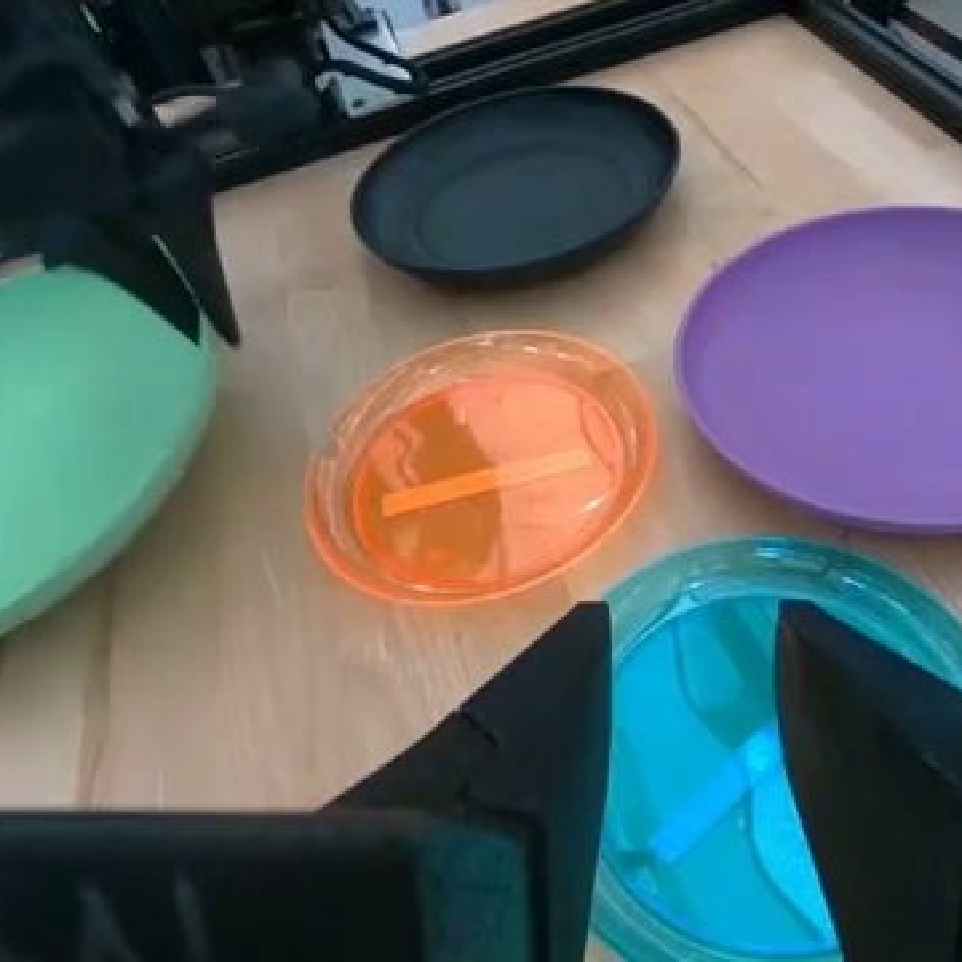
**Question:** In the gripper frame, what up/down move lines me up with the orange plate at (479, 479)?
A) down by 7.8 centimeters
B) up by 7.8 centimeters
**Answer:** A) down by 7.8 centimeters

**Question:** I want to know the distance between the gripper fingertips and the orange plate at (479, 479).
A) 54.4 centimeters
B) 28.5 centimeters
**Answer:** B) 28.5 centimeters

